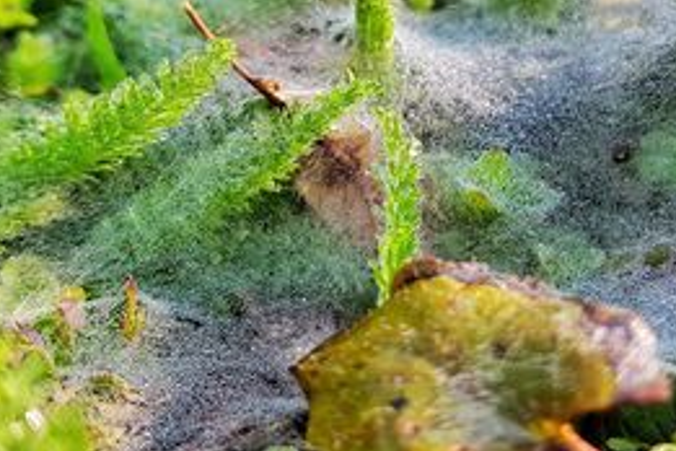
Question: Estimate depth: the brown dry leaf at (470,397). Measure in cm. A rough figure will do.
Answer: 24 cm.

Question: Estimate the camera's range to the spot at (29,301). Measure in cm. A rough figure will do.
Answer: 27 cm.

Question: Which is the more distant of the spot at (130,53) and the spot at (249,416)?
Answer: The spot at (130,53).

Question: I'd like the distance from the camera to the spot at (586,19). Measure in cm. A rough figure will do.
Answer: 33 cm.

